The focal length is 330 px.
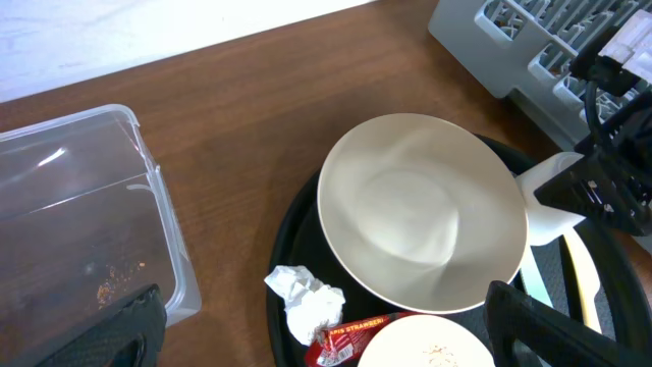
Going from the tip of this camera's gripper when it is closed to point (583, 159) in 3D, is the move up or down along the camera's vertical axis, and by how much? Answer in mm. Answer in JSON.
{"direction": "up", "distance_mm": 52}

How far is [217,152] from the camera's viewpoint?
0.378 metres

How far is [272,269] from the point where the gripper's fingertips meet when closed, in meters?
0.221

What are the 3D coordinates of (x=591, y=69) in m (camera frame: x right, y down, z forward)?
(0.191, -0.083, 0.238)

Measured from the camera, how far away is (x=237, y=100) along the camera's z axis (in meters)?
0.413

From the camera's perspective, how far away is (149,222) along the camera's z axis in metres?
0.333

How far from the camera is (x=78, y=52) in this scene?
38.3 cm

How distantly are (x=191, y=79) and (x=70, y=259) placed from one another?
0.804 feet

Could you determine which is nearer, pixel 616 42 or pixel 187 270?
pixel 616 42

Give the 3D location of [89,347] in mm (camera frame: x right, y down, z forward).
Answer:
(-48, 33, 65)

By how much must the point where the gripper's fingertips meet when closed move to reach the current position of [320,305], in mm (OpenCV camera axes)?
(-6, 68, 181)

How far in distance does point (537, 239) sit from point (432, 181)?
0.119 metres

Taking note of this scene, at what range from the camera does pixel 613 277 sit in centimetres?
34.0

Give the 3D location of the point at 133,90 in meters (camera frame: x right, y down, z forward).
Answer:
(-0.243, -0.117, 0.410)

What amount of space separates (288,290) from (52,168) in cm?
24.3

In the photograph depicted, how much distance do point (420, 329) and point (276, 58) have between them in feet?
1.220

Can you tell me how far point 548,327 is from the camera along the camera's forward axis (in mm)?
69

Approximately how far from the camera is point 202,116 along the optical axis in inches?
15.70

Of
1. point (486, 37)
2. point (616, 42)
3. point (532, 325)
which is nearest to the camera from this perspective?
point (532, 325)

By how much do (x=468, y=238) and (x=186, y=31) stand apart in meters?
0.421

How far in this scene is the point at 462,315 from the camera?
0.314 metres

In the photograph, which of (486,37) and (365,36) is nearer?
(486,37)

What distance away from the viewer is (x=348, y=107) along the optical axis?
1.387 feet

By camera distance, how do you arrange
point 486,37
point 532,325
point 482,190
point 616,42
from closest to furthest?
point 532,325 → point 616,42 → point 482,190 → point 486,37

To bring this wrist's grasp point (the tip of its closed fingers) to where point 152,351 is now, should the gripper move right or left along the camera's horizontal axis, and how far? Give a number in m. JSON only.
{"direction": "left", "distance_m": 0.046}

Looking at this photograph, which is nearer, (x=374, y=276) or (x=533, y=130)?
(x=374, y=276)

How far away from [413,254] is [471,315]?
7.7cm
